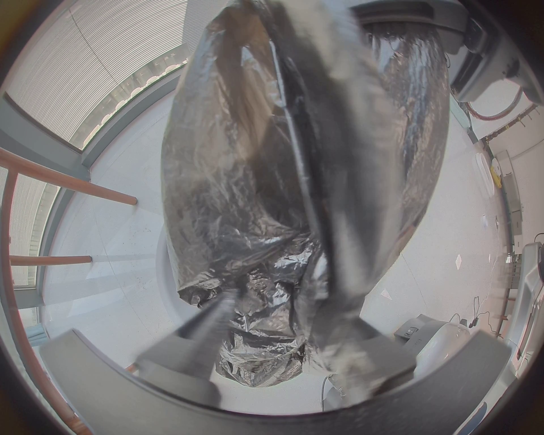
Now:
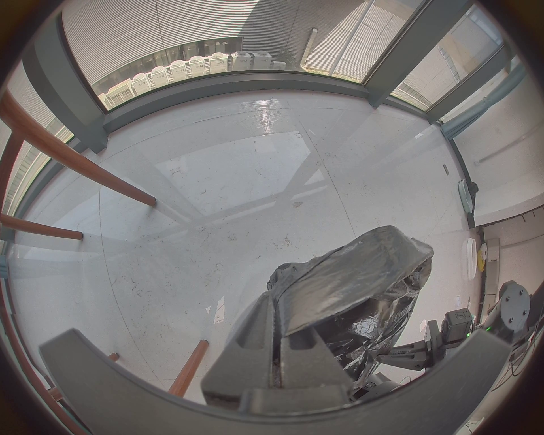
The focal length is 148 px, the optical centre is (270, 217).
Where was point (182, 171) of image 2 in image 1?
[151, 167]
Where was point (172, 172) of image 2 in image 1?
[144, 171]
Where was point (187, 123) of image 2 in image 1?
[146, 129]
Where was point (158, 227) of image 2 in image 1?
[144, 221]
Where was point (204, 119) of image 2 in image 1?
[159, 120]
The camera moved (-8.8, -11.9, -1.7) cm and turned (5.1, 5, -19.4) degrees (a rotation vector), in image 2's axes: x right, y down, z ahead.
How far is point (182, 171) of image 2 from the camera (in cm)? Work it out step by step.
Same point in image 1: (151, 167)
Lens distortion: too large to triangulate
Estimated depth ≈ 39.7 cm
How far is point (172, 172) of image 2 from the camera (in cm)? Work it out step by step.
Same point in image 1: (144, 171)
Lens distortion: too large to triangulate
Estimated depth ≈ 38.9 cm
